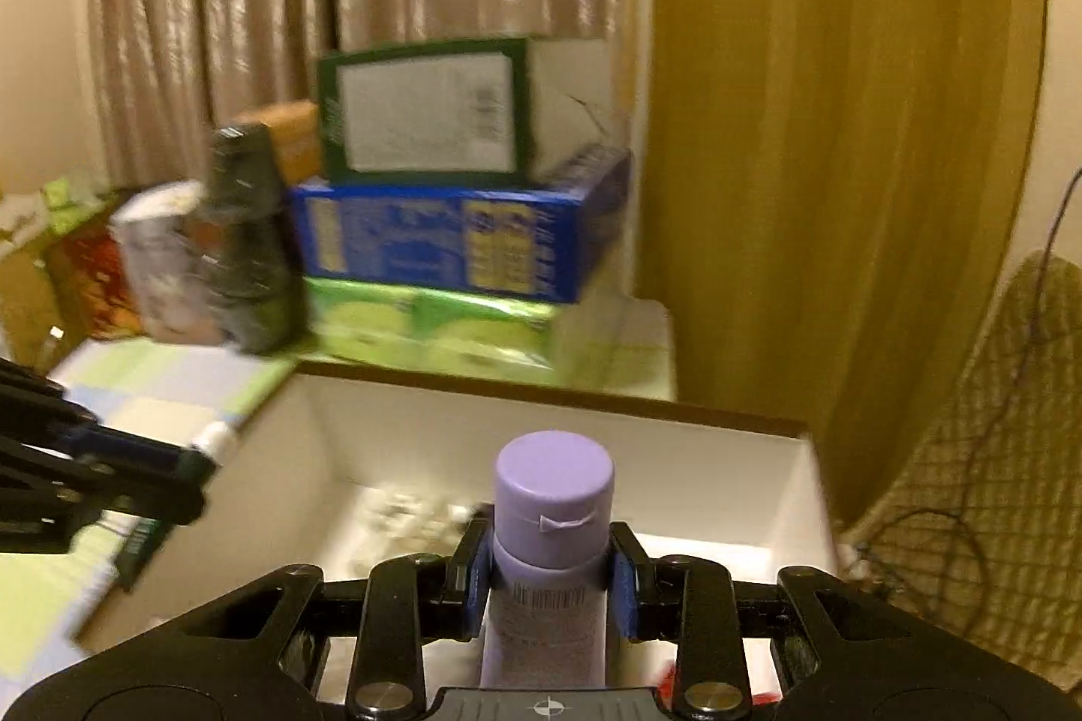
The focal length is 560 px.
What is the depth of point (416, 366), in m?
0.51
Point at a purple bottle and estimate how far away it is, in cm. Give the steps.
Location: (547, 607)
Edge pixels: (493, 557), (605, 563)
Size in pixels = √((605 − 493)² + (563 − 557)²) = 112 px
Physical size ≈ 2.5 cm
Distance from the camera = focal length × physical size / size in pixels = 560 × 2.5 / 112 = 12.5 cm
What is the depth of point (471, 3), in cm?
111.5
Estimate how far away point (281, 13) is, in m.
1.10
